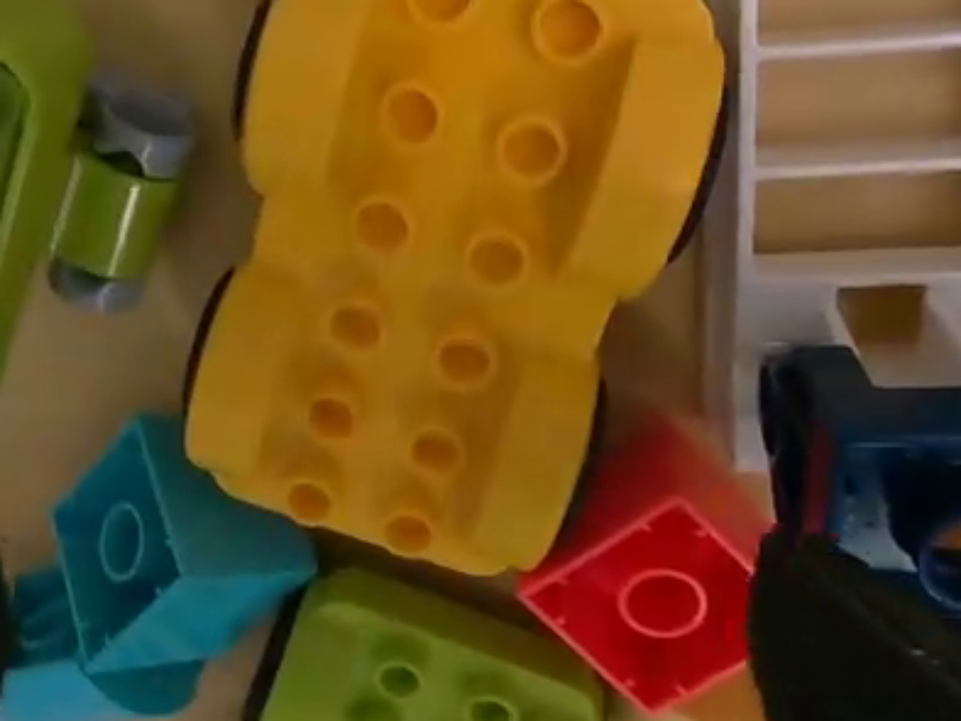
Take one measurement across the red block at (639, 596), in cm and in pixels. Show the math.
Actual span ≈ 3.6 cm
Edge pixels: (584, 657), (742, 486)
Apparent span = √((742 − 584)² + (657 − 486)²) = 233 px
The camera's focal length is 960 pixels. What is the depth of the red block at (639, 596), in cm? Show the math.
Depth = focal length × actual span / apparent span = 960 × 3.6 / 233 = 14.8 cm
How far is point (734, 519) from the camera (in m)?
0.14
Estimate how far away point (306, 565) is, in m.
0.16
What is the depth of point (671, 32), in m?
0.11
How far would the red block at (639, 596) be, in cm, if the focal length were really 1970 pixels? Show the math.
Depth = focal length × actual span / apparent span = 1970 × 3.6 / 233 = 30.4 cm
